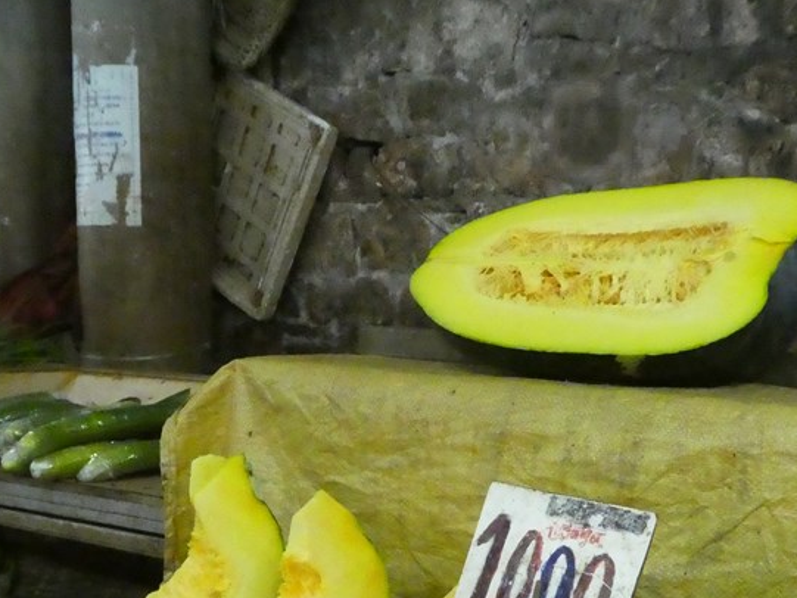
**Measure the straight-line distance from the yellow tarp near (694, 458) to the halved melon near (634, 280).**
0.22 m.

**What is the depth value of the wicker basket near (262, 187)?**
2.49 m.

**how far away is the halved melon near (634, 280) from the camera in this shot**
1.37 m.

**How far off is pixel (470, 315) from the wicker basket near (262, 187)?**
1.20 m.

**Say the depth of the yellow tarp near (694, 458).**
1.25 m.

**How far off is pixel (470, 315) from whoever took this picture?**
1.41 m.

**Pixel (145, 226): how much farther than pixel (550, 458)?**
1.07 m.

